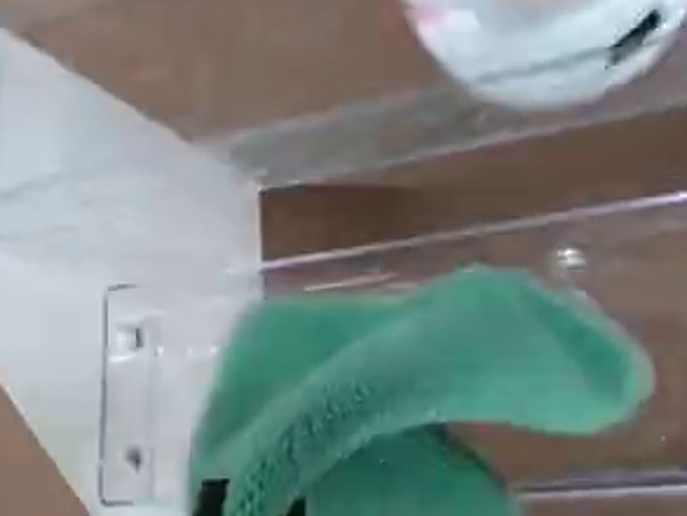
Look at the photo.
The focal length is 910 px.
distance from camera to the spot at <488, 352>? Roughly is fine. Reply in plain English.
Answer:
The spot at <488, 352> is at a depth of 16 centimetres.
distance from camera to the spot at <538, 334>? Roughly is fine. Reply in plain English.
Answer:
The spot at <538, 334> is at a depth of 16 centimetres.
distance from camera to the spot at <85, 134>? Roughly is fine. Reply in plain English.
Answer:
The spot at <85, 134> is at a depth of 33 centimetres.
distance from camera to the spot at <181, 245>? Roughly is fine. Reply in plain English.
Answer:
The spot at <181, 245> is at a depth of 38 centimetres.
